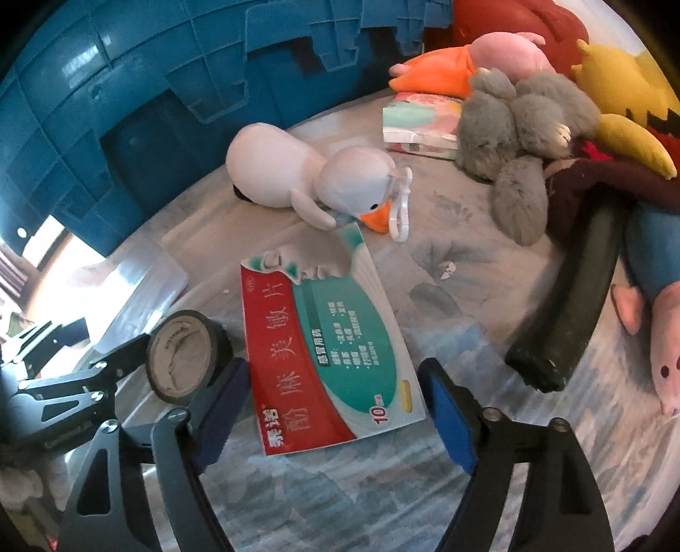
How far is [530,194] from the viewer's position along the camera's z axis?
12.4 centimetres

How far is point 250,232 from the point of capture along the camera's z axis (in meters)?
0.18

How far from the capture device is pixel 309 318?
0.383 feet

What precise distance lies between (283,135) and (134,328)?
17.2 centimetres

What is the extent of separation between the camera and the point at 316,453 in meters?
0.10

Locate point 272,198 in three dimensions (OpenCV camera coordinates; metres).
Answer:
(-0.043, -0.063, 0.170)

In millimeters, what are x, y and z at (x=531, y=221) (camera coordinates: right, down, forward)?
(126, -44, 130)

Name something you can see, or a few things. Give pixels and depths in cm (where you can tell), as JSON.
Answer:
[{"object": "black curved bar", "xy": [570, 306]}, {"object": "white plush duck", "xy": [310, 183], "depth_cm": 15.8}, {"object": "grey plush", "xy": [519, 128], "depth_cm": 12.5}, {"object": "tissue pack", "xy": [421, 125], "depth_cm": 18.0}]

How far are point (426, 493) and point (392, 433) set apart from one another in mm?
35

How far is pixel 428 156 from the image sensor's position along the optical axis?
200 mm

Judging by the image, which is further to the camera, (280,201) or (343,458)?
(280,201)

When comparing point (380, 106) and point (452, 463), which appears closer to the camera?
point (452, 463)

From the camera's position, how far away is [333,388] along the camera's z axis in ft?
0.33

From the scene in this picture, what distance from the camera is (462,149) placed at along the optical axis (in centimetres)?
17.0

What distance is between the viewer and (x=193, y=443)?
6.0cm

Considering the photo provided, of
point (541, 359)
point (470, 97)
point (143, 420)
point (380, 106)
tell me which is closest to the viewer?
point (541, 359)

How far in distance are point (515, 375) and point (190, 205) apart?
0.27 metres

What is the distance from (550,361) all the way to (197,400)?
5.69 inches
